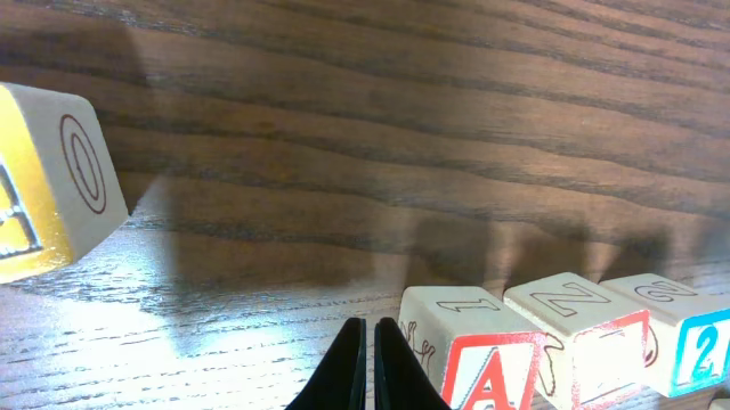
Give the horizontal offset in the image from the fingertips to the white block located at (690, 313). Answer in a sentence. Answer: The horizontal offset in the image from the tool tip to the white block located at (690, 313) is 10.5cm right.
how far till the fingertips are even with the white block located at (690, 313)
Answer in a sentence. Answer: The approach-axis offset between the TCP and the white block located at (690, 313) is 2.0cm.
